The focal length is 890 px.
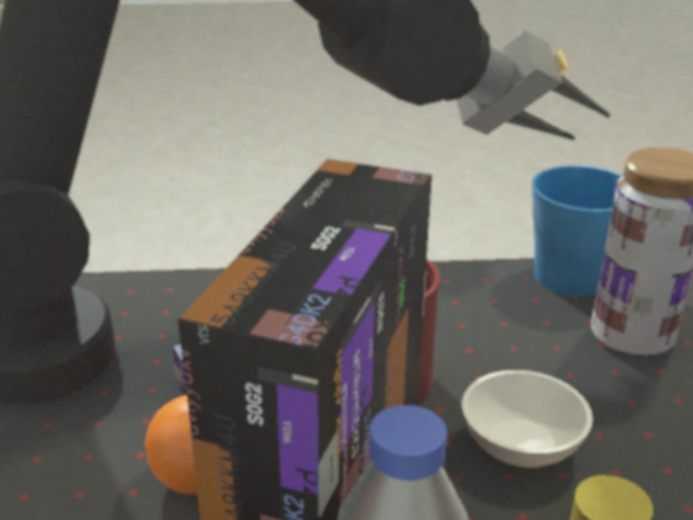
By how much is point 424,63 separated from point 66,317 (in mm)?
313

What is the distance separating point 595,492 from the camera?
1.659 ft

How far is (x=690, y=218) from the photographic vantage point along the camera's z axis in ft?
1.991

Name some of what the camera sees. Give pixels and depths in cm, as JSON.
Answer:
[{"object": "jar", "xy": [651, 250], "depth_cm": 61.9}, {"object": "box", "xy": [300, 392], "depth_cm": 34.6}, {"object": "cup", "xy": [571, 229], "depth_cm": 70.3}]

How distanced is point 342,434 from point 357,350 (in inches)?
1.49

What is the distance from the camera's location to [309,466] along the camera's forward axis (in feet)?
1.195

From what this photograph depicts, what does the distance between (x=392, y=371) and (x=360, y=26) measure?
277mm

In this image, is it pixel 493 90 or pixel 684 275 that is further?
pixel 493 90

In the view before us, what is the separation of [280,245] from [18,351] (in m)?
0.297

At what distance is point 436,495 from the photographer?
0.352 metres

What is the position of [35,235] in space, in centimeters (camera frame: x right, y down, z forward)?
(-20.0, -1.6, 56.6)

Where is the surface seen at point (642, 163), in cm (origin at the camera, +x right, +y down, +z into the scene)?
(20.3, -6.6, 61.7)

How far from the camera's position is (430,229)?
268.0 centimetres

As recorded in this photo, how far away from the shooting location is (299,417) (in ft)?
1.157

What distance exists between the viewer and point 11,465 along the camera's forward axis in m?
0.563

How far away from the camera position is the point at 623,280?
0.641 metres
